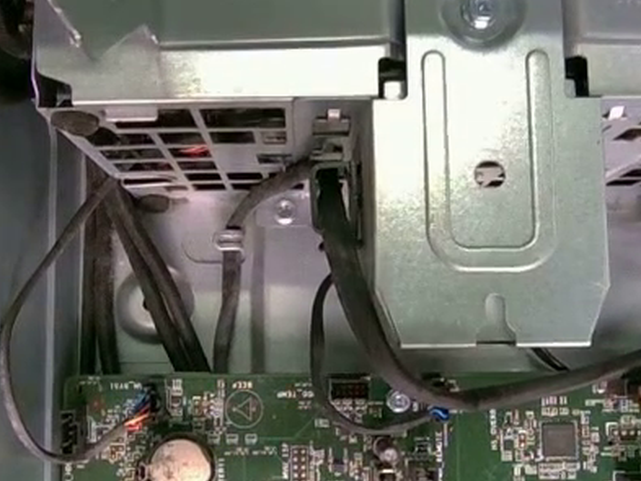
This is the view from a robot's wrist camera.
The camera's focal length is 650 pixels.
Question: What's the distance from my viewpoint to the spot at (278, 66) (inches)? Number only.
Answer: 5.6

Question: Could you estimate how far the metal drive cage @ (481, 132) is from the camera (inches)? Number only.
Answer: 5.4

Question: Can you estimate how far the metal drive cage @ (481, 132) is from the spot at (116, 64) (inches)? Number only.
Answer: 3.1

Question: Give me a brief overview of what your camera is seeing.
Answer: The view is of the inside of an electronic device with a metal chassis. Silvery metal housings fill the top, one with a grid of rectangular openings, and a green circuit board runs along the bottom. Several dark cables run between them, and one thick cable sweeps down and off to the right.

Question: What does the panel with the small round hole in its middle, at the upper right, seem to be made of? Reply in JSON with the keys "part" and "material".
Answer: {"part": "panel with a small round hole", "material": "metal"}

